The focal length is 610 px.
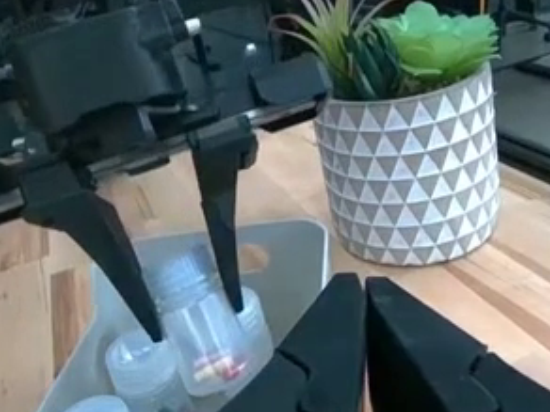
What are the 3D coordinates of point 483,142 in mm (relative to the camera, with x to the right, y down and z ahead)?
(144, -44, 412)

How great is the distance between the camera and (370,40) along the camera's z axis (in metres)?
0.395

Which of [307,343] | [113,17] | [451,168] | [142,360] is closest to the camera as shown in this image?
[307,343]

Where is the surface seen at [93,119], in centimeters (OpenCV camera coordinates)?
(-7.3, -3.5, 25.2)

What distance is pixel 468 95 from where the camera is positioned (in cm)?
38.9

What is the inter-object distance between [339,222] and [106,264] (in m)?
0.226

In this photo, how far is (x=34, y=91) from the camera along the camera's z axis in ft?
0.719

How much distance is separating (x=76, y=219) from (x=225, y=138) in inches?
2.83

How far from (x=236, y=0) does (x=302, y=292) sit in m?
1.004

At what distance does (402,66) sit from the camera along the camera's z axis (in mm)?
389

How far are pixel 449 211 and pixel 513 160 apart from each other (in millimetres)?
175

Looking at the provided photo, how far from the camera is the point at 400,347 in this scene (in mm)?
77

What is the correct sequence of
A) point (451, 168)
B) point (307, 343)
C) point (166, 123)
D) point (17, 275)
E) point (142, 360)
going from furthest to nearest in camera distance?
point (17, 275) → point (451, 168) → point (142, 360) → point (166, 123) → point (307, 343)

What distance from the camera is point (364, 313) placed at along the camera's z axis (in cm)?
8.7

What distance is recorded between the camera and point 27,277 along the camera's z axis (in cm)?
54.2

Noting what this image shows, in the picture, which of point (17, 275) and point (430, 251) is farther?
point (17, 275)

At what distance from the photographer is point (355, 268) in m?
0.453

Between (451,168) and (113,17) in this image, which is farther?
(451,168)

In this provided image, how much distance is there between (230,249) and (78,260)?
0.314m

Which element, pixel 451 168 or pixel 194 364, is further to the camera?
pixel 451 168

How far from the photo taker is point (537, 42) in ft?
12.038

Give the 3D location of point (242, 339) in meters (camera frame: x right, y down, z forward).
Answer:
(-0.015, 0.063, 0.292)

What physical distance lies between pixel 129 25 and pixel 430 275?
0.938ft
